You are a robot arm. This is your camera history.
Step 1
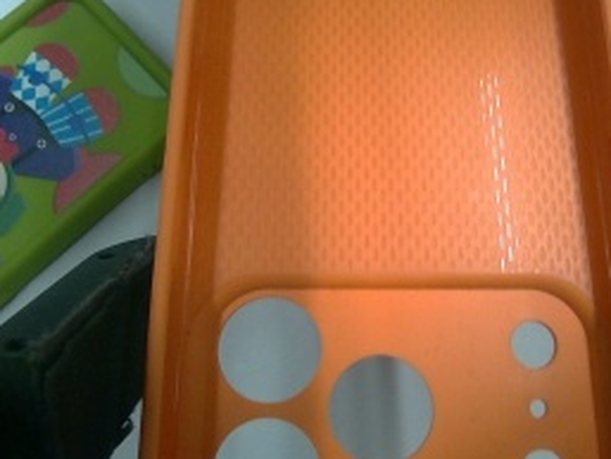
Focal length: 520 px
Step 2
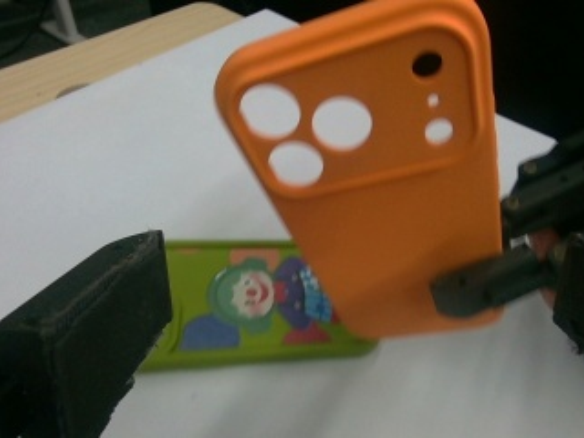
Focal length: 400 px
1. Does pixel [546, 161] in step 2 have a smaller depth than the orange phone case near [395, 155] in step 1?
no
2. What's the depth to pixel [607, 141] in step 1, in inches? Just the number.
3.2
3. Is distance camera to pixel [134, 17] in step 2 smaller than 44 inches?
no
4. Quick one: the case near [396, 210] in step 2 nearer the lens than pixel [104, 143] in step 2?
yes
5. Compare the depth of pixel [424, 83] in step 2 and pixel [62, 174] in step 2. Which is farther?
pixel [62, 174] in step 2
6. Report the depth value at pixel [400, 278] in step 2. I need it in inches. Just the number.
6.1
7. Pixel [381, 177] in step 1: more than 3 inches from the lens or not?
yes
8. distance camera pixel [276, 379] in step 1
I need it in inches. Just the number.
6.5
